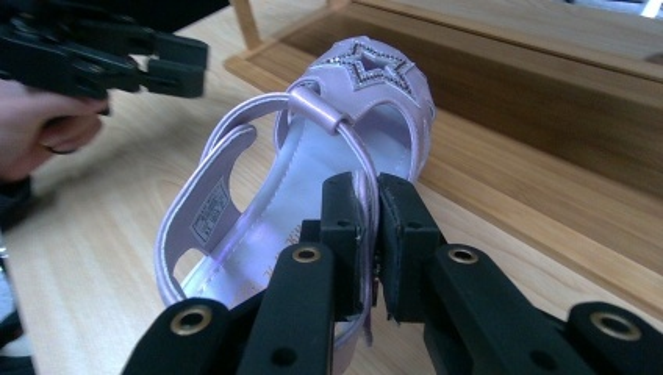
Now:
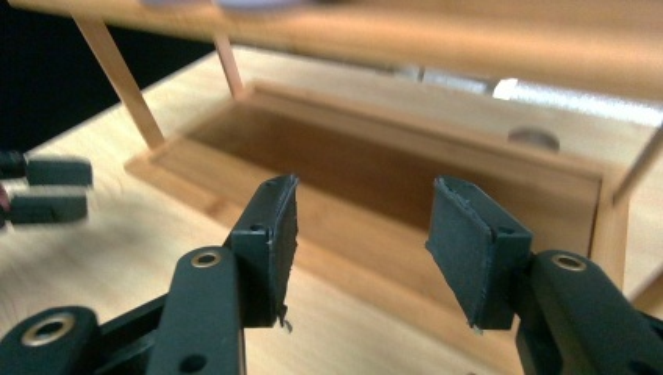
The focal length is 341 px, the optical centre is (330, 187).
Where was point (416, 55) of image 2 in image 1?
out of view
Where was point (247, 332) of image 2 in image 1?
hidden
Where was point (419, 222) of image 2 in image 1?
[522, 135]
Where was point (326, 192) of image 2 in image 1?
hidden
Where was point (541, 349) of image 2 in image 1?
on the gripper
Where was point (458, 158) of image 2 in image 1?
[577, 77]
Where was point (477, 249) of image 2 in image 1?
on the gripper
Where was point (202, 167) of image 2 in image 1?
[295, 69]
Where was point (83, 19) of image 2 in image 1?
out of view
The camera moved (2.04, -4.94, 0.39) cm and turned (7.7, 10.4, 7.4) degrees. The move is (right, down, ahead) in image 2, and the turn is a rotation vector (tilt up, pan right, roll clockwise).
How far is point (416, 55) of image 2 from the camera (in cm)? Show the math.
In image 1: out of view, so can't triangulate
Depth: about 10.9 cm
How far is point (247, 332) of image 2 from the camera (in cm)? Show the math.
In image 1: hidden, so can't triangulate
Depth: about 24.2 cm
